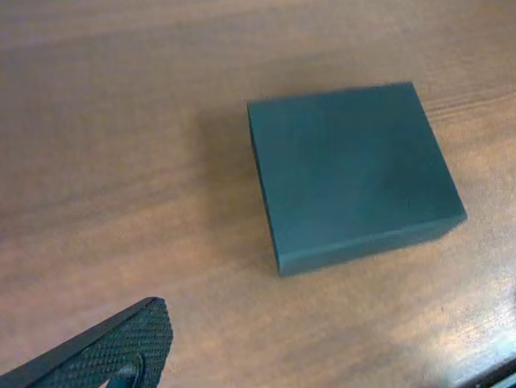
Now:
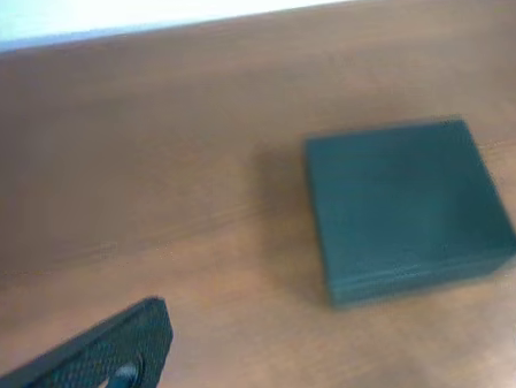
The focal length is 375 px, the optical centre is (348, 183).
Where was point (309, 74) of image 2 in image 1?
[252, 26]
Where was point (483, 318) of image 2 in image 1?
[426, 277]
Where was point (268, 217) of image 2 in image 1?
[211, 183]
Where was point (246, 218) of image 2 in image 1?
[187, 185]
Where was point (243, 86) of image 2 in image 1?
[178, 39]
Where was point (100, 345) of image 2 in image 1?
on the gripper
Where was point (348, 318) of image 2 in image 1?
[297, 283]
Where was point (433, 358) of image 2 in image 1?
[379, 317]
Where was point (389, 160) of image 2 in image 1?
[336, 125]
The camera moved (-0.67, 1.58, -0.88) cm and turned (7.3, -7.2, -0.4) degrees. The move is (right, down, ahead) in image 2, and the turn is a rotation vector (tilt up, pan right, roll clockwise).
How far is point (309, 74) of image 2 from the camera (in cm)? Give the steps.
In image 1: (252, 26)
Lens distortion: small
With the camera's turn undone = (252, 26) rotated by (-7.3, 7.2, 0.4) degrees = (305, 82)
Disparity in y = 82 - 74 = 8 px, too small to triangulate
Depth by eye ≈ 60.9 cm
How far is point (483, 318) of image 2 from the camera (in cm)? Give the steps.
In image 1: (426, 277)
Lens distortion: small
With the camera's turn undone = (426, 277) rotated by (-7.3, 7.2, 0.4) degrees = (480, 335)
Disparity in y = 335 - 318 = 17 px
Pixels from centre = 335 - 183 = 152 px
Depth = (focal length · move down - pixels from centre · move ahead) / disparity = (375 · 1.58 - 152 · (-0.88)) / 17 = (592.5 - (-133.76)) / 17 = 726.26 / 17 = 42.7 cm
